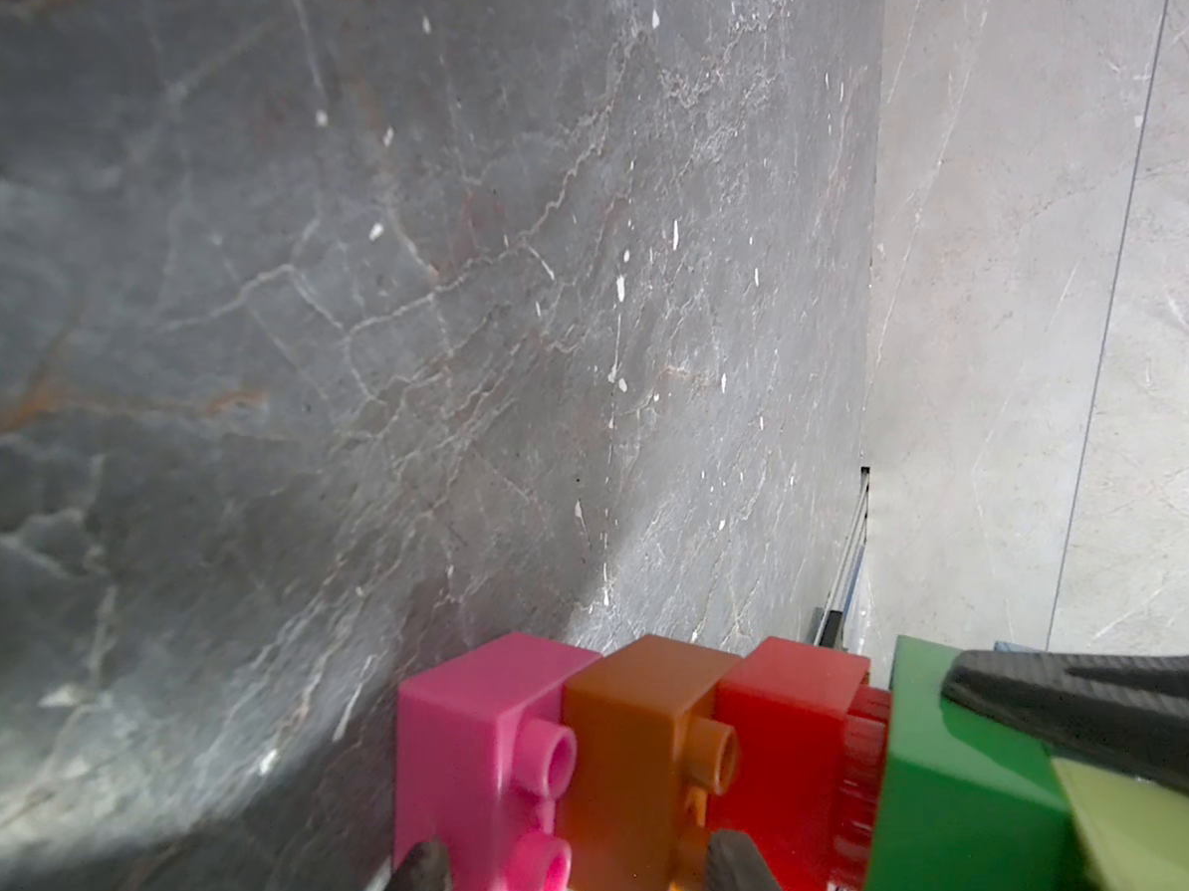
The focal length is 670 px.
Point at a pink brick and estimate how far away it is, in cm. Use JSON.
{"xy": [483, 745], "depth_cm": 9.0}
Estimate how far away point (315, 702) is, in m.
0.086
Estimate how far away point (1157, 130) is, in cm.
50.2
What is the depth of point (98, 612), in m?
0.062
